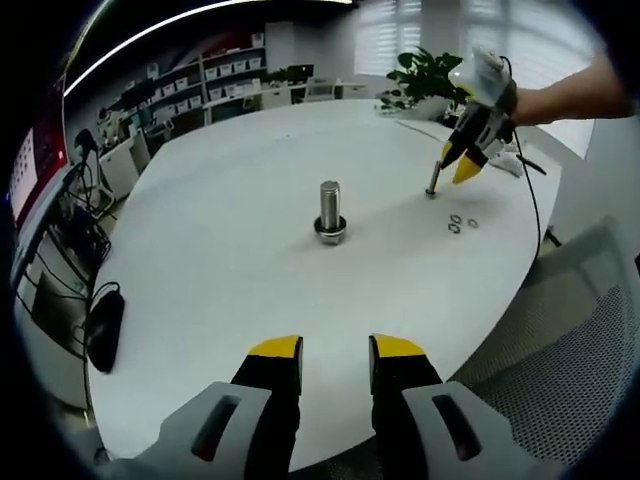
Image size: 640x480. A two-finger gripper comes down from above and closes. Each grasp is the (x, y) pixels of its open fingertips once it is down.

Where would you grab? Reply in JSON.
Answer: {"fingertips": [[313, 212], [347, 209]]}

